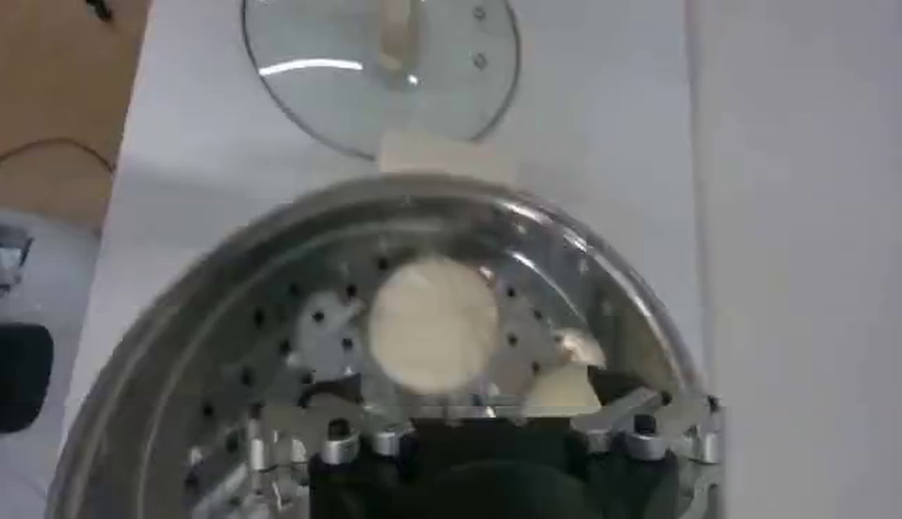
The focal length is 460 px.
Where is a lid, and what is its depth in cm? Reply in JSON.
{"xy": [371, 66], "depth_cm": 46.4}
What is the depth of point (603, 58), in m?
0.54
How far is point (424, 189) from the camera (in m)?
0.24
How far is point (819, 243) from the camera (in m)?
0.43
